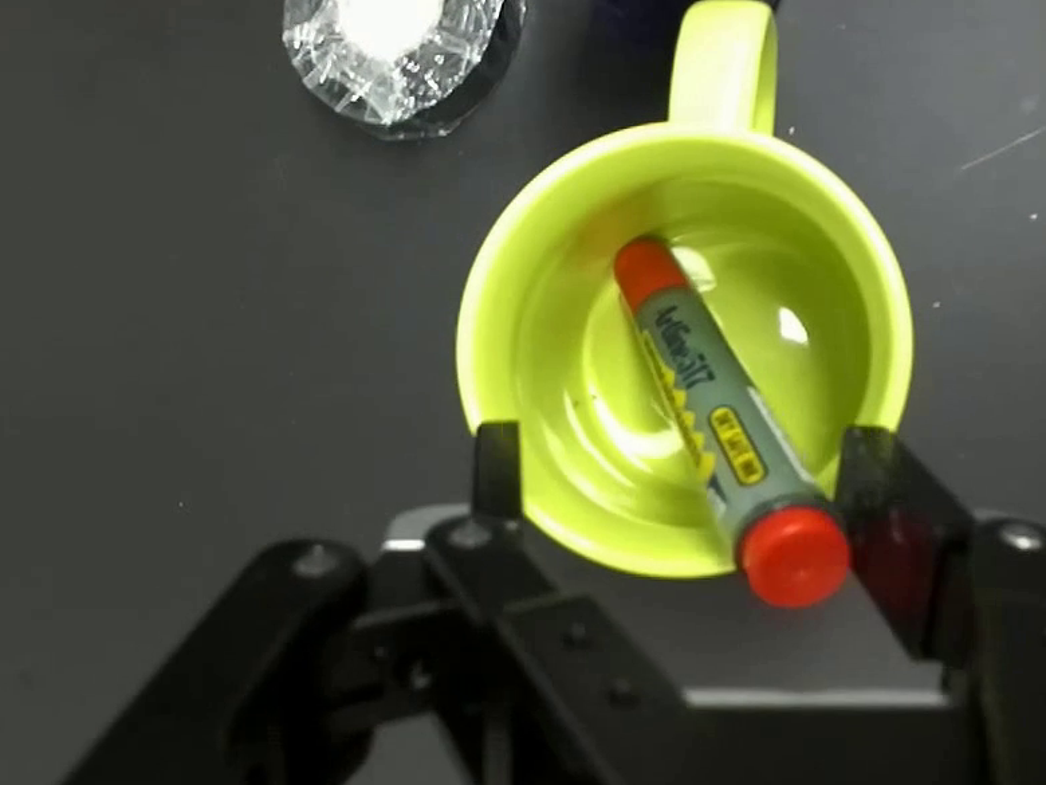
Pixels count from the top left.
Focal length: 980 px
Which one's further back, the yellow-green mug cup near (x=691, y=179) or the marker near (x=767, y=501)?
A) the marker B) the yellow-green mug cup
B
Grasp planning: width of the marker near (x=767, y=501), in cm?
1.7 cm
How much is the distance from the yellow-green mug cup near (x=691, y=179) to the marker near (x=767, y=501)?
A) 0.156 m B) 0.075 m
B
